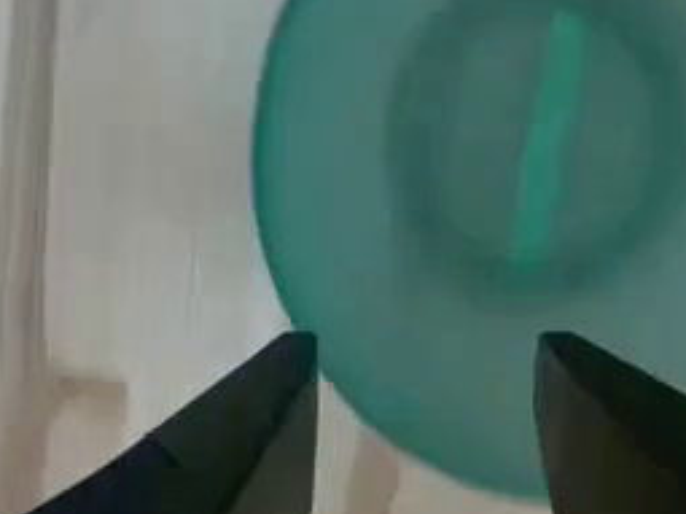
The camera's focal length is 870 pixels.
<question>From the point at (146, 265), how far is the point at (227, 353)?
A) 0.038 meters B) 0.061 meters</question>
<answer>A</answer>
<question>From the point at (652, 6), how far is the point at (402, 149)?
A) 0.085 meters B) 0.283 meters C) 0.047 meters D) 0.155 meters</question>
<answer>A</answer>
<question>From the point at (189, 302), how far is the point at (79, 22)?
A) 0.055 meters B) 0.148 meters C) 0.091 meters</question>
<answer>C</answer>
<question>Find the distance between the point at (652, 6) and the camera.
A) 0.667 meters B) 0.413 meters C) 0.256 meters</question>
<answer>C</answer>
